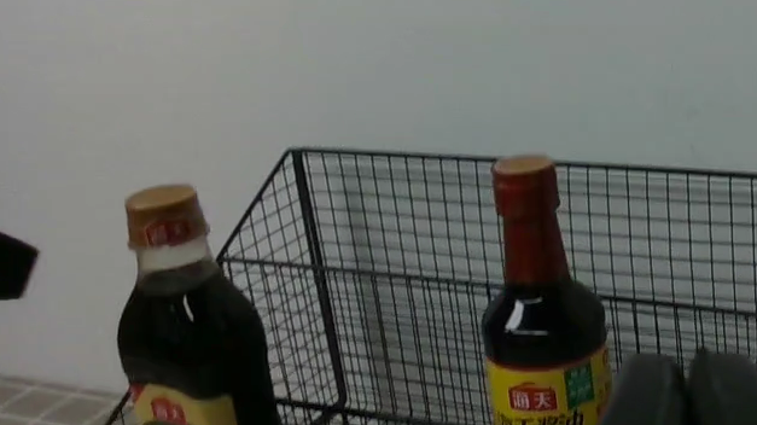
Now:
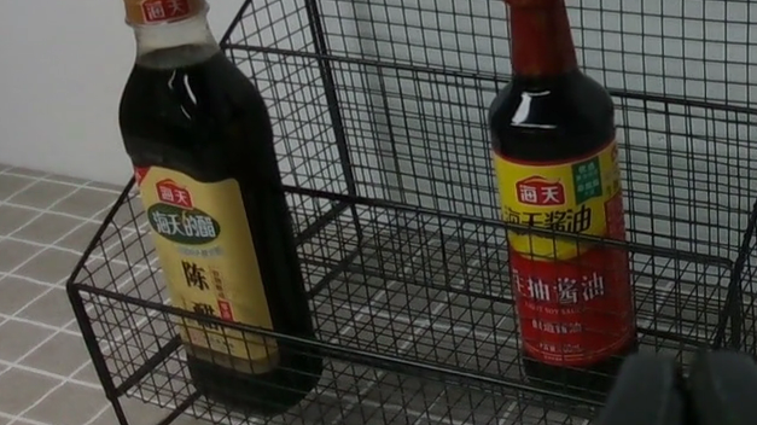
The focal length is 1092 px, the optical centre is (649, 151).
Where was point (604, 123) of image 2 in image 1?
[595, 328]
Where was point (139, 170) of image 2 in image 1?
[135, 388]
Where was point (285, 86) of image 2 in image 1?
[279, 296]
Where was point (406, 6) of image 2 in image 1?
[400, 214]
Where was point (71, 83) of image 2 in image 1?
[68, 294]
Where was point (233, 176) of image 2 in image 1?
[227, 393]
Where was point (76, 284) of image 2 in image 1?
out of view
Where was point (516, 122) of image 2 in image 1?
[508, 329]
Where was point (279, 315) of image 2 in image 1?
out of view
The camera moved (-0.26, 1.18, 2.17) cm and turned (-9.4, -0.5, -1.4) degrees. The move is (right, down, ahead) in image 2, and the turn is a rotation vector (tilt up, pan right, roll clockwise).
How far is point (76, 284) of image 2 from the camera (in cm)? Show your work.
In image 1: out of view, so can't triangulate
Depth ≈ 59.8 cm
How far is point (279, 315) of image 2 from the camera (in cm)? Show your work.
In image 1: out of view, so can't triangulate
Depth ≈ 59.7 cm
